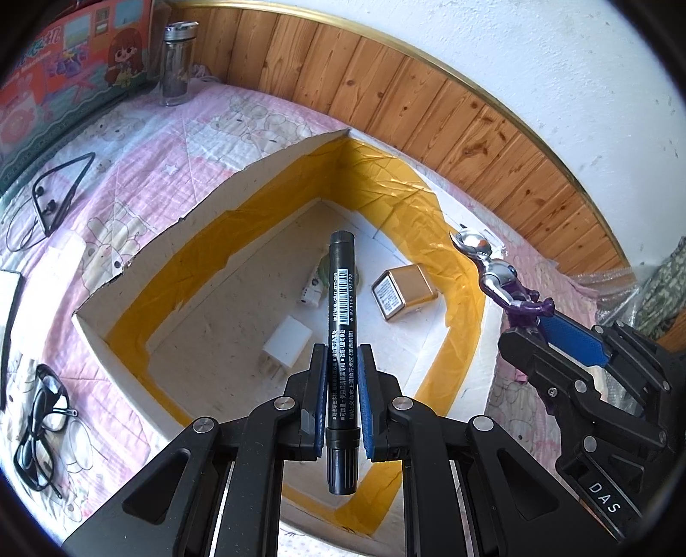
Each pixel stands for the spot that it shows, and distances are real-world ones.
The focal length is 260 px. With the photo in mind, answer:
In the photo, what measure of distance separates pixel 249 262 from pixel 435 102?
0.47 meters

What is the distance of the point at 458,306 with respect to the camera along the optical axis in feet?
0.93

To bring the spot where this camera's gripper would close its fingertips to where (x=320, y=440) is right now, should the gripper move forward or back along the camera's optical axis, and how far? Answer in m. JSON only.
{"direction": "back", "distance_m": 0.060}

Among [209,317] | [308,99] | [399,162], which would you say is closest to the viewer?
[209,317]

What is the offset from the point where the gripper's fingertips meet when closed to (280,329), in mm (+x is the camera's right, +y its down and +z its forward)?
(-52, 5, 97)

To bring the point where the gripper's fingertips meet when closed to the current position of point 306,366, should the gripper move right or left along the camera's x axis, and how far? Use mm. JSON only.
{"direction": "left", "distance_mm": 30}

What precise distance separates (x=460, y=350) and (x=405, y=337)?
0.270ft

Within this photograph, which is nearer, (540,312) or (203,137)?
(540,312)

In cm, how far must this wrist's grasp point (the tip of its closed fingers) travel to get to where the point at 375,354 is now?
15.1

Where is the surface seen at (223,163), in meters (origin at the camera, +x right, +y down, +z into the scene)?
(-0.169, -0.176, 0.332)

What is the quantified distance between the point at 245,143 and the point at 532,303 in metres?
0.43

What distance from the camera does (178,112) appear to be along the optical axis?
35.5 cm

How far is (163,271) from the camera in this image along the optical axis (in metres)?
0.15

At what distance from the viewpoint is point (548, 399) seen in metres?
0.08

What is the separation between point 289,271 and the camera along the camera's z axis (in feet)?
0.93

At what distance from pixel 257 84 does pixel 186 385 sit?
23.87 inches

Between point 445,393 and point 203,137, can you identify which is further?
point 203,137

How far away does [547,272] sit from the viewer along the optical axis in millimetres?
554

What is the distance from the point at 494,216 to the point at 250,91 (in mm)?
625

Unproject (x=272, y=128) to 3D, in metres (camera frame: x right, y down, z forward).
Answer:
(-0.121, -0.284, 0.414)

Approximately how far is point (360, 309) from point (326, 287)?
46mm

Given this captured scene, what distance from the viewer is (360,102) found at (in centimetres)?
45.6

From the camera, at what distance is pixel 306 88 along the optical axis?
452 millimetres

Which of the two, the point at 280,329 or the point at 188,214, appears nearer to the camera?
the point at 188,214

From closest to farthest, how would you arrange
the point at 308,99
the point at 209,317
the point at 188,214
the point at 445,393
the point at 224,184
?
1. the point at 188,214
2. the point at 224,184
3. the point at 445,393
4. the point at 209,317
5. the point at 308,99

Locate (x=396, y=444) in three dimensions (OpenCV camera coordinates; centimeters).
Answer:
(1.7, 4.7, 6.6)

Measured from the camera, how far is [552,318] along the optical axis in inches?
4.23
